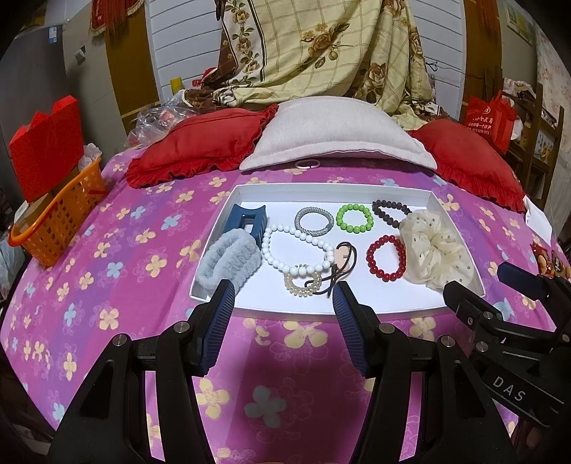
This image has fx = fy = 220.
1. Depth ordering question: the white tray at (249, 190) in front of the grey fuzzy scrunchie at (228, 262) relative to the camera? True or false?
False
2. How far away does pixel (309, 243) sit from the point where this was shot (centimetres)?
29.0 centimetres
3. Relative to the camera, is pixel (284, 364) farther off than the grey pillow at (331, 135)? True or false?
False
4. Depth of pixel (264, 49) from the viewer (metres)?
0.720 metres
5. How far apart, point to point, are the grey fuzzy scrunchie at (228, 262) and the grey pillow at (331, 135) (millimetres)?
327 millimetres
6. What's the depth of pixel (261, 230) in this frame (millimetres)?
284 millimetres
